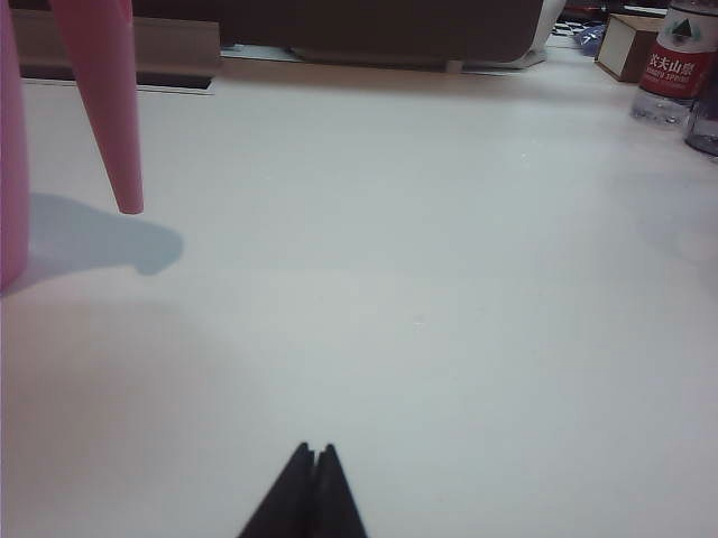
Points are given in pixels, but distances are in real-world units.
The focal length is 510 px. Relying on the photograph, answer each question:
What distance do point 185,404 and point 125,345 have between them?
56 millimetres

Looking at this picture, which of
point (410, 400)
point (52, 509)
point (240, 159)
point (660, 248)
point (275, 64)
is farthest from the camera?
point (275, 64)

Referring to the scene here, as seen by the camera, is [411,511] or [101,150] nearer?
[411,511]

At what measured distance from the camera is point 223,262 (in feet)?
1.129

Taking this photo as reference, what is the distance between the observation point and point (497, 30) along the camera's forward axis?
0.704m

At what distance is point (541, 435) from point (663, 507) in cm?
5.8

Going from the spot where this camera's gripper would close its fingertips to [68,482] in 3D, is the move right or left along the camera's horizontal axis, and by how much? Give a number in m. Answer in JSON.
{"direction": "left", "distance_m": 0.116}

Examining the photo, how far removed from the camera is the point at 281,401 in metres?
0.257

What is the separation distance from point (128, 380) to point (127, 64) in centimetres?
15.6

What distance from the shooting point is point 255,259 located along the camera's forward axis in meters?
0.350

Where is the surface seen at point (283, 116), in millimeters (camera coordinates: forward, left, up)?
(563, 91, 167)

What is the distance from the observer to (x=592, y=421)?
26.2 centimetres

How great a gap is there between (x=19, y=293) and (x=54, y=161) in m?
0.180

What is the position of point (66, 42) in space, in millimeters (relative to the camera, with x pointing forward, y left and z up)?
(231, 135, 102)

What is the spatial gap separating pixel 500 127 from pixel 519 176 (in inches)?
4.93

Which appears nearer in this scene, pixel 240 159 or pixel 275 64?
pixel 240 159

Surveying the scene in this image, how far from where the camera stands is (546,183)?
1.576 feet

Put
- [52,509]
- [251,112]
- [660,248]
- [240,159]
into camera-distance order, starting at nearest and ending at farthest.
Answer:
[52,509]
[660,248]
[240,159]
[251,112]

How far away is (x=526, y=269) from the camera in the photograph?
0.366 metres

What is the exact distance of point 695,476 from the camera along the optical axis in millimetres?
240

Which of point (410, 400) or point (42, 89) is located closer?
point (410, 400)

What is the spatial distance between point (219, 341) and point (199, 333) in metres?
0.014

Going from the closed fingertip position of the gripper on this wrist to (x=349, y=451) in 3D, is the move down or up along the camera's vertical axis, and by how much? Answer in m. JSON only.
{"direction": "down", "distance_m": 0.048}

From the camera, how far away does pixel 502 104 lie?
25.57 inches

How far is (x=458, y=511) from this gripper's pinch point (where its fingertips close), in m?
0.148

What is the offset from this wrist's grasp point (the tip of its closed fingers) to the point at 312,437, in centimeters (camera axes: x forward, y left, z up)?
(14.6, 1.6, -4.4)

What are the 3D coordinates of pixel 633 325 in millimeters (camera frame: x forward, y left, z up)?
(325, -170, -37)
